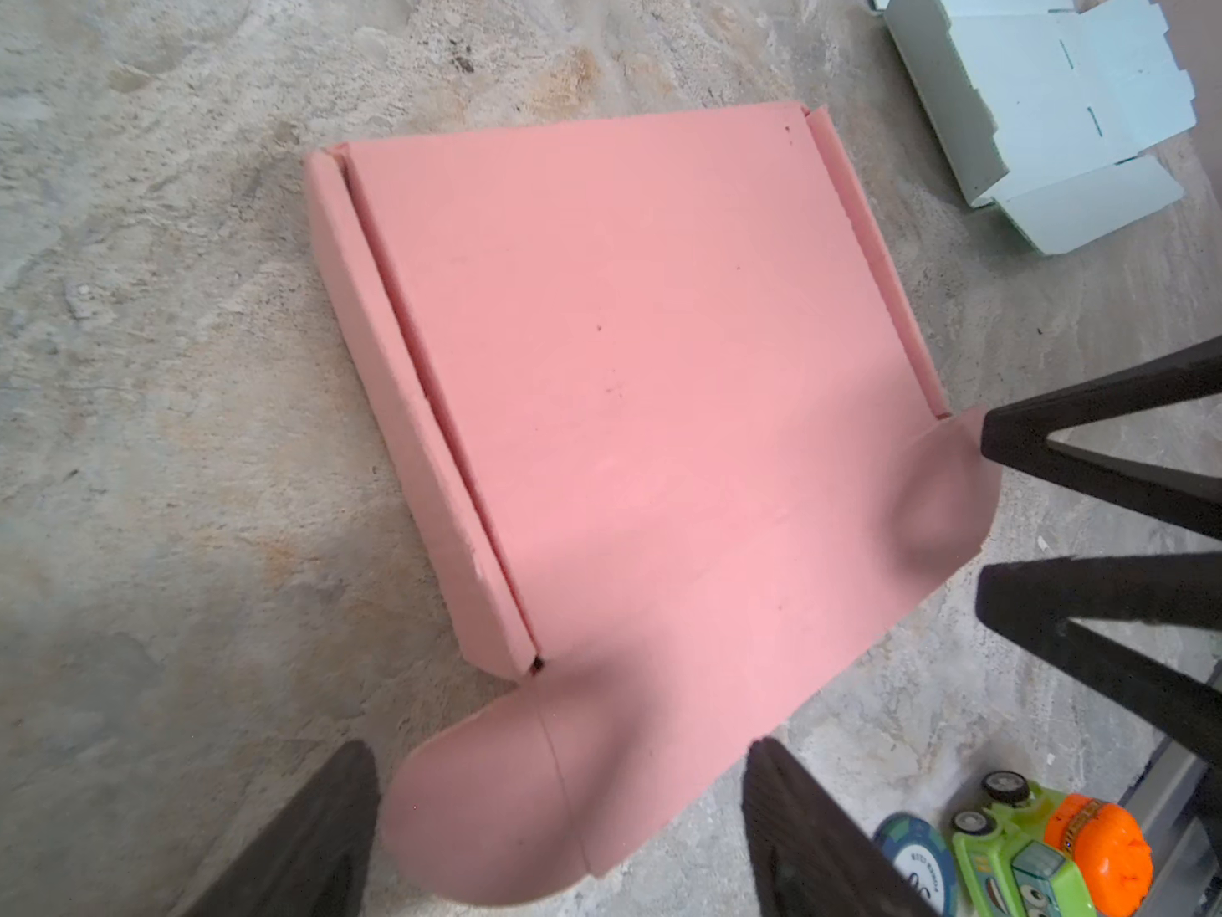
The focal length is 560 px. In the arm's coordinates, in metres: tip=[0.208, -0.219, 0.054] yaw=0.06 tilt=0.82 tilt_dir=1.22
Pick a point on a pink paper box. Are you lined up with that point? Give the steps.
Pink paper box: at (695, 475)
Going straight down, the gripper lands at: (531, 757)
Gap right in the image ≈ 0.039 m
Gap up in the image ≈ 0.052 m
Image right, in the arm's axes = (cos(yaw), sin(yaw)) = (cos(0.06), sin(0.06)) = (0.998, 0.060)
Image up, in the arm's axes = (-sin(yaw), cos(yaw)) = (-0.060, 0.998)
Move = gap right * image right + gap up * image up = 0.039 * (0.998, 0.060) + 0.052 * (-0.060, 0.998) = (0.036, 0.054) m
Goal = tip + move = (0.208, -0.219) + (0.036, 0.054) = (0.244, -0.165) m
Distance to move = sqrt(0.036^2 + 0.054^2) = 0.065 m
Lined up (within 0.02 m)? 0.065 >= 0.02, so no
